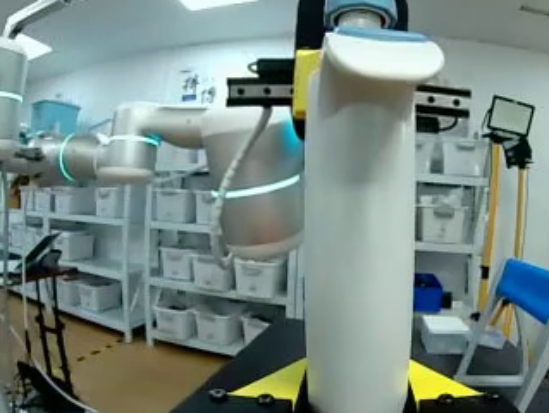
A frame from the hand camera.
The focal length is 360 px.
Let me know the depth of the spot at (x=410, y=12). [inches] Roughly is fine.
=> 90 inches or so.
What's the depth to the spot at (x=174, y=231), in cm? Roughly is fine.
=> Somewhere near 311 centimeters.
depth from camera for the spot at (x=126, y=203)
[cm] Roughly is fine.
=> That's 268 centimeters.
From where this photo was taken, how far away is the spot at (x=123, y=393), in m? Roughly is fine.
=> Roughly 1.86 meters.
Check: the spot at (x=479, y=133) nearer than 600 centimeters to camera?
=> yes
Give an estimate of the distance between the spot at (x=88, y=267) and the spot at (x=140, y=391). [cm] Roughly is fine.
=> 139 centimeters or so.
